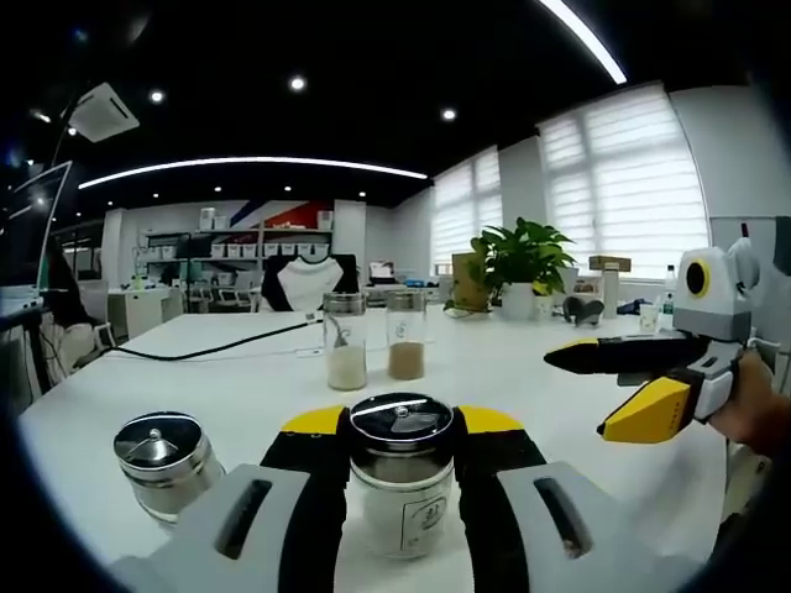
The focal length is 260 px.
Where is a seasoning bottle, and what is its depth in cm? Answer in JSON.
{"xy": [344, 309], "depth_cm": 30.2}
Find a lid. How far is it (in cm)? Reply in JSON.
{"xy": [391, 423], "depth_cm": 9.4}
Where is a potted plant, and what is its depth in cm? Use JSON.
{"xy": [523, 256], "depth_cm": 80.2}
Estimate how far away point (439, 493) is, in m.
0.087
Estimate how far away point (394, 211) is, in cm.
569.5
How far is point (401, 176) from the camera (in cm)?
481.0
